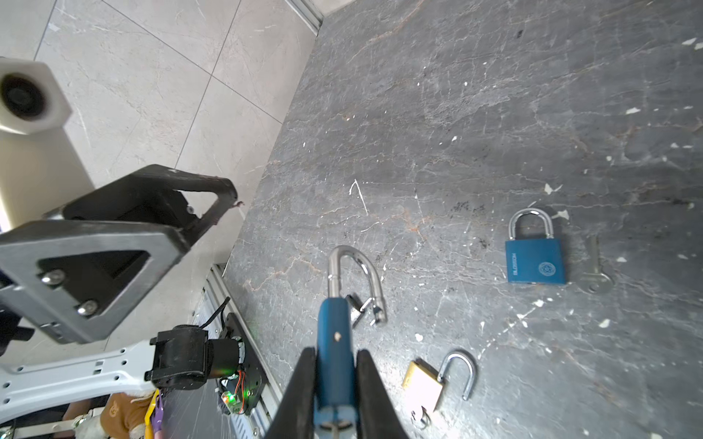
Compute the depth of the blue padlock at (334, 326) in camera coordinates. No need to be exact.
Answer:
9 centimetres.
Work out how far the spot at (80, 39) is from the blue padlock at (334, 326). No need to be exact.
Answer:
71 centimetres.
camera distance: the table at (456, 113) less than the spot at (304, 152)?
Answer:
Yes.
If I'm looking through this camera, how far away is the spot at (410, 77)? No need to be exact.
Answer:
37 centimetres.
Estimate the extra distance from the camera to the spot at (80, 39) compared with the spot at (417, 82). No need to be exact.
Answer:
10 centimetres.
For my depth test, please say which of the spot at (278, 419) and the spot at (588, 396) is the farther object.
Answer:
The spot at (588, 396).
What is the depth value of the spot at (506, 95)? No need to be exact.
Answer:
27 centimetres.
